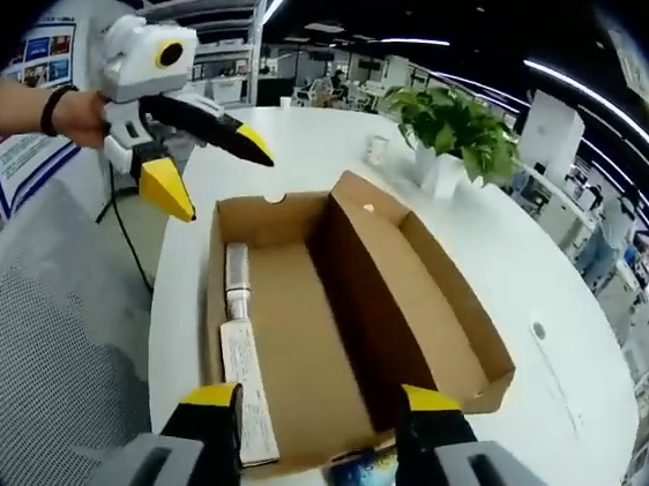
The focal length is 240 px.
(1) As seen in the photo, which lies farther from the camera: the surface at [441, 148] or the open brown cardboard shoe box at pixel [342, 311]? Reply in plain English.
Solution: Between the open brown cardboard shoe box at pixel [342, 311] and the surface at [441, 148], the one that lies farther from the camera is the surface at [441, 148].
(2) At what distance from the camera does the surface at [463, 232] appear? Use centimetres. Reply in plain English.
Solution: Relative to the camera, the surface at [463, 232] sits at a depth of 49.3 centimetres.
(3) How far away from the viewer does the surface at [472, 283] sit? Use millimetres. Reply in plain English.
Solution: The surface at [472, 283] is at a depth of 367 millimetres.
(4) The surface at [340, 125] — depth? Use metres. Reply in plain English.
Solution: Measured from the camera, the surface at [340, 125] is 1.078 metres away.
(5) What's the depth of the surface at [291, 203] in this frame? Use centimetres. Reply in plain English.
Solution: The z-distance from the camera to the surface at [291, 203] is 31.5 centimetres.
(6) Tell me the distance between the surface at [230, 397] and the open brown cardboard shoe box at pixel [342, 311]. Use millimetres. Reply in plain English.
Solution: The distance separating the surface at [230, 397] and the open brown cardboard shoe box at pixel [342, 311] is roughly 208 millimetres.
